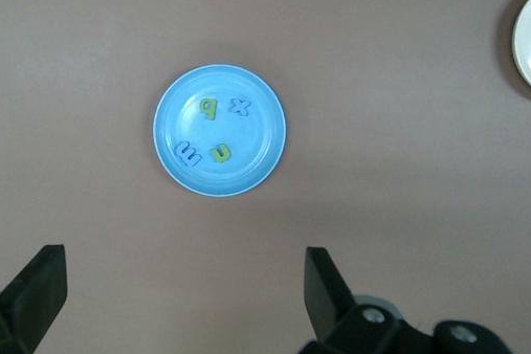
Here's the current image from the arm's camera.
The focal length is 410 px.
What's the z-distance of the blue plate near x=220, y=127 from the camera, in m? That's 0.632 meters.
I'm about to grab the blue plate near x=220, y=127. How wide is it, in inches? My estimate is 7.8 inches.
